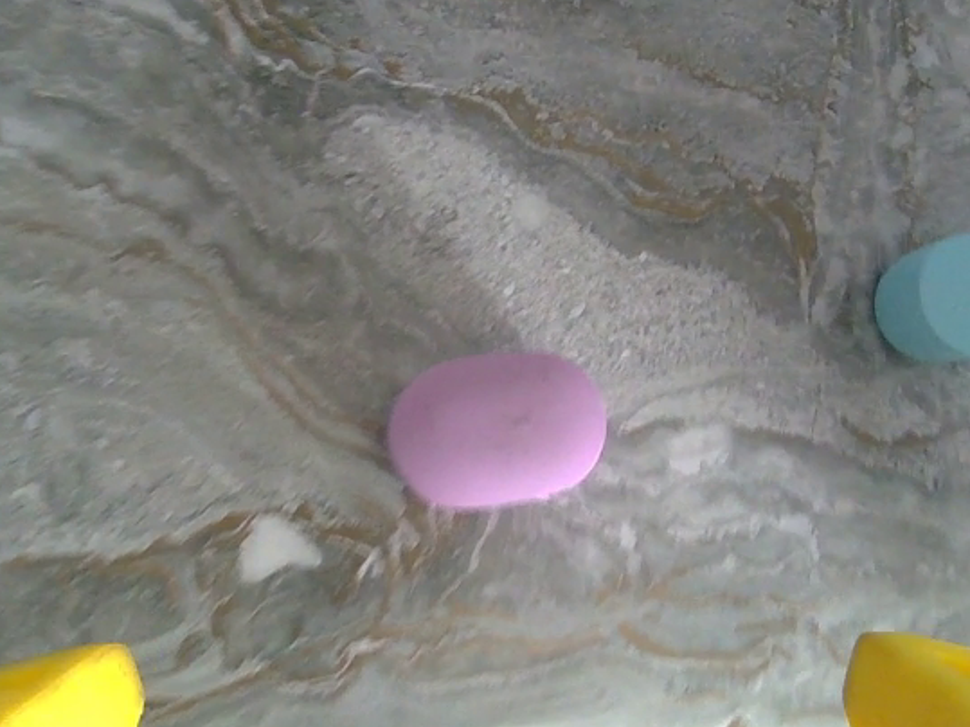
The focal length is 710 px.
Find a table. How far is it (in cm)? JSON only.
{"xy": [166, 251], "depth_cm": 19.8}
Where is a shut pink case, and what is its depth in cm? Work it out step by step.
Pixel: (497, 429)
Edge pixels: (387, 445), (606, 414)
Apparent span = √((606 - 387)² + (445 - 414)²) = 221 px
Actual span ≈ 6.1 cm
Distance from the camera = focal length × actual span / apparent span = 710 × 6.1 / 221 = 19.6 cm
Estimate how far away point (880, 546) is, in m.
0.238
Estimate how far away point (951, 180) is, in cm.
25.9
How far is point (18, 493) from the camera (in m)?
0.184
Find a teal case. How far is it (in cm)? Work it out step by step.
Pixel: (969, 296)
Edge pixels: (956, 234), (965, 360)
Apparent span = √((965 - 956)² + (360 - 234)²) = 126 px
Actual span ≈ 4.1 cm
Distance from the camera = focal length × actual span / apparent span = 710 × 4.1 / 126 = 23.1 cm
